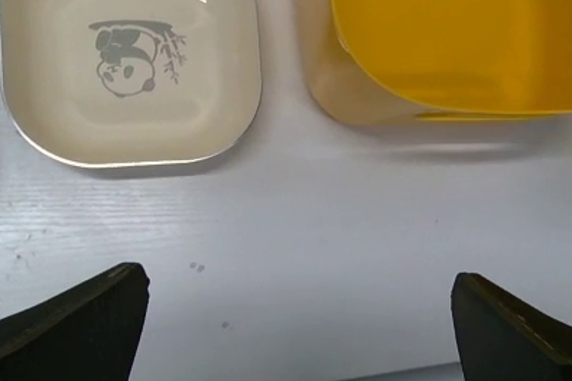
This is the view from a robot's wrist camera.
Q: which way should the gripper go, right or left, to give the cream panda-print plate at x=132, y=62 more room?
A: right
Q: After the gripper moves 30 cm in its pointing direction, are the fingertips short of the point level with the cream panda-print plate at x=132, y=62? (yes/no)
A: no
